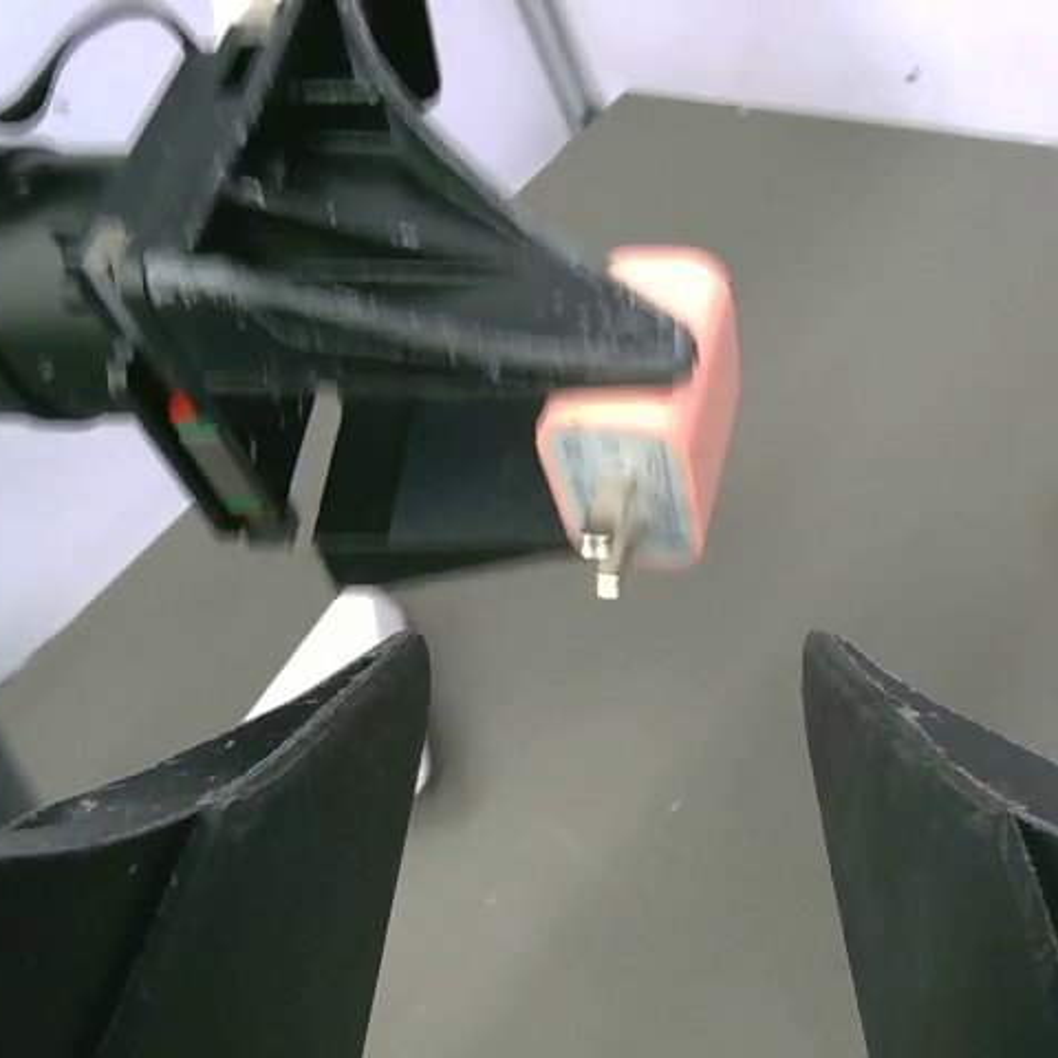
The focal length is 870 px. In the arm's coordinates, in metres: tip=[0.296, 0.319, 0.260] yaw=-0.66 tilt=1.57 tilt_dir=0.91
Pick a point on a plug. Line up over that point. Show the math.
Plug: pixel (642, 437)
Where the gripper would land: (819, 977)
Gap right in the picture ~ 0.013 m, after correcting for the viewing angle (in raw pixels, the point is left of the landing spot)
Gap up in the picture ~ 0.022 m
Picture right, in the arm's axes = (cos(yaw), sin(yaw)) = (cos(-0.66), sin(-0.66)) = (0.790, -0.613)
Picture up, in the arm's axes = (-sin(yaw), cos(yaw)) = (0.613, 0.790)
Move = gap right * picture right + gap up * picture up = 0.013 * (0.790, -0.613) + 0.022 * (0.613, 0.790) = (0.024, 0.009) m
Target = tip + move = (0.296, 0.319) + (0.024, 0.009) = (0.320, 0.328) m
Distance to move = sqrt(0.024**2 + 0.009**2) = 0.026 m
Already lined up (within 0.02 m)? 0.026 >= 0.02, so no
